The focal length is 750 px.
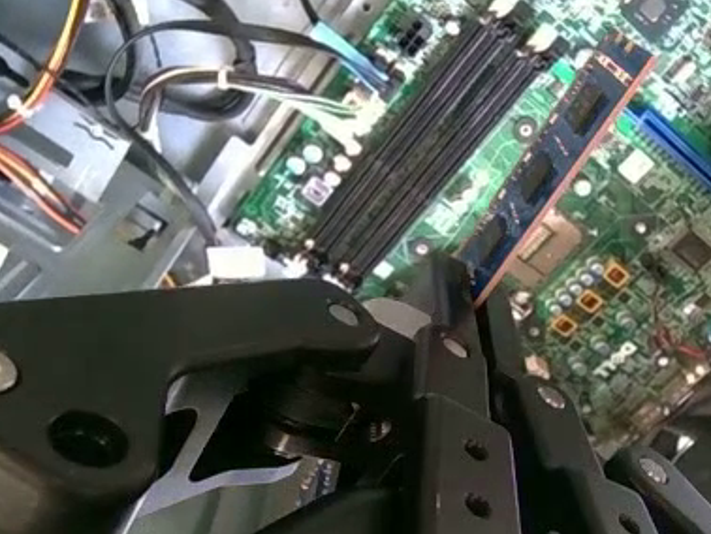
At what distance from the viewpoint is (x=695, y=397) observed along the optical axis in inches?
13.10

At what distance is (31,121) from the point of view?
0.307 meters

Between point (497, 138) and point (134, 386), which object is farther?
point (497, 138)

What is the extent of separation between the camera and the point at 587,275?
0.356m

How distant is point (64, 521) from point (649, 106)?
314 mm

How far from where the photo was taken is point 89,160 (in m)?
0.313

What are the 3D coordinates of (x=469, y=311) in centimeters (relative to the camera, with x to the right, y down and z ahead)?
(2.1, 0.8, 13.8)

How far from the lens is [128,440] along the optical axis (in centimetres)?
7.2

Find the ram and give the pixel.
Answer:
(561, 157)

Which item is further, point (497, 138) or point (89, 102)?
point (497, 138)

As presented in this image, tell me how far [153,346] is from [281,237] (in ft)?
0.933

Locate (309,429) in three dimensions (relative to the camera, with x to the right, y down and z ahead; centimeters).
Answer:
(-0.7, 2.4, 10.8)

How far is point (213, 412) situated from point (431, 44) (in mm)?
257

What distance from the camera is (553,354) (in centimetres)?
38.7

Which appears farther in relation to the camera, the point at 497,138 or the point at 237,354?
the point at 497,138

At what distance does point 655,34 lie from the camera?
0.311 metres

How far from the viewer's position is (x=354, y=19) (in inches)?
12.99

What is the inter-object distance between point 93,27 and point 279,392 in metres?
0.275
